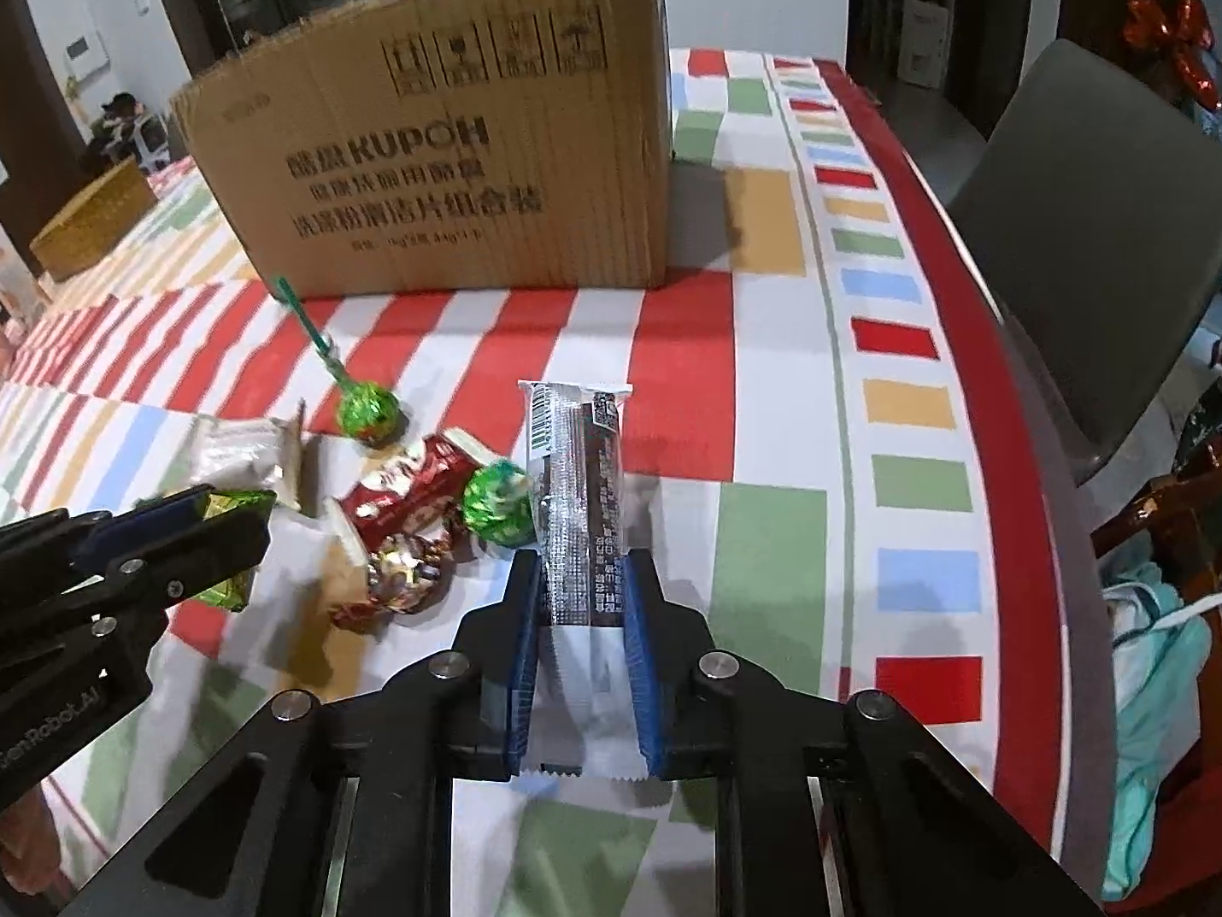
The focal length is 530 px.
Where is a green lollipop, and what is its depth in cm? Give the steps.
Location: (499, 491)
Edge pixels: (491, 464), (501, 545)
Size in the image = sqrt((501 - 491)^2 + (545 - 464)^2) = 82 px
Actual size ≈ 2.6 cm
Distance from the camera = focal length * actual size / size in the image = 530 * 2.6 / 82 = 16.8 cm
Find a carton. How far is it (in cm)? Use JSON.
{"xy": [471, 129], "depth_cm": 17.4}
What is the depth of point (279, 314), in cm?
27.5
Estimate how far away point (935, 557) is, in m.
0.142
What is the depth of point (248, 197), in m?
0.210
